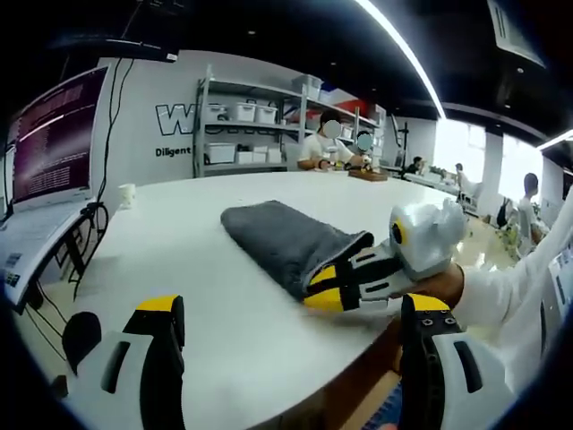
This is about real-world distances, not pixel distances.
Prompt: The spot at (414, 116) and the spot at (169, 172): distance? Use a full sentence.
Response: A straight line from the spot at (414, 116) to the spot at (169, 172) would be 716.4 cm long.

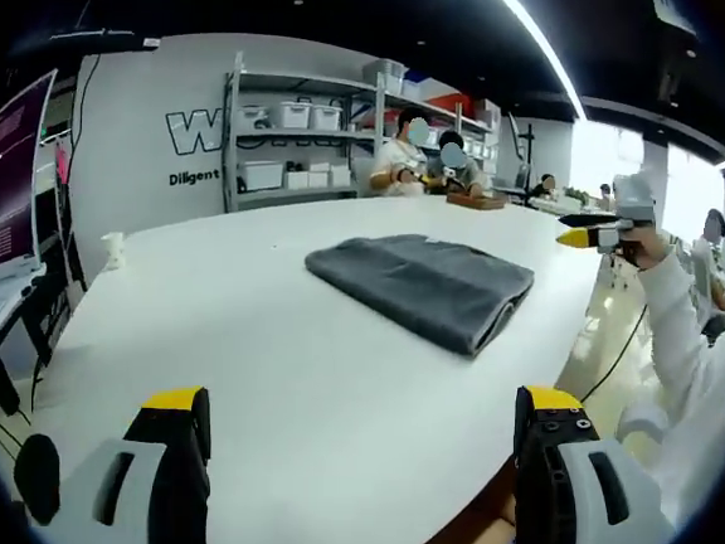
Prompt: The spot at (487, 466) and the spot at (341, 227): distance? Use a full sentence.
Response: A straight line from the spot at (487, 466) to the spot at (341, 227) would be 72.2 cm long.

